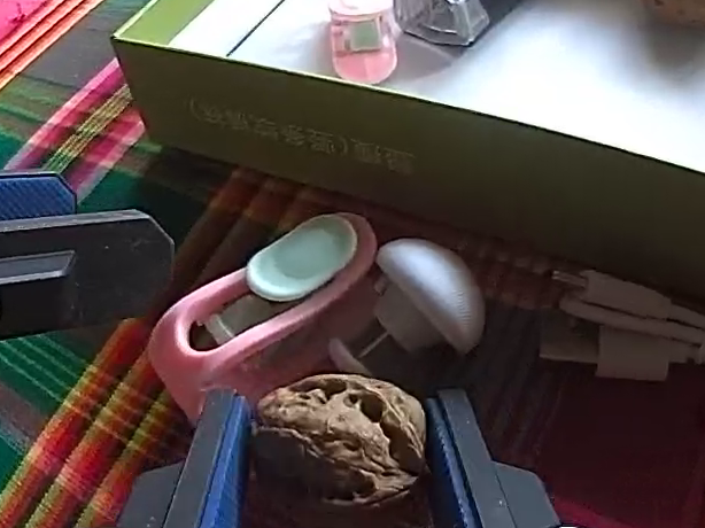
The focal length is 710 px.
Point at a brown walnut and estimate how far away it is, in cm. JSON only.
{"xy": [341, 437], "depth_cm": 10.3}
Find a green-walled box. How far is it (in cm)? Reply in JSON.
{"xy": [565, 165], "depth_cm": 12.6}
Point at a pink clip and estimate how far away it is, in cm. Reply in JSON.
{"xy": [261, 303], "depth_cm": 13.4}
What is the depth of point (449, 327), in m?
0.13
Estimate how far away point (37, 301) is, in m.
0.10
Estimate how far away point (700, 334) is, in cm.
12.3
